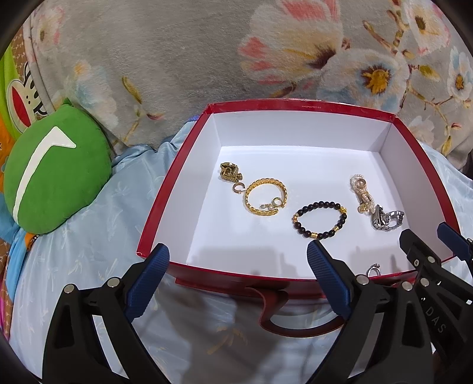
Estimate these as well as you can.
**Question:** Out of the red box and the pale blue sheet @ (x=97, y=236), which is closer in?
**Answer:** The red box.

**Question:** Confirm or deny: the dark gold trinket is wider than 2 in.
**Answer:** No.

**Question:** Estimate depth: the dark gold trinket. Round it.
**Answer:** 11 in.

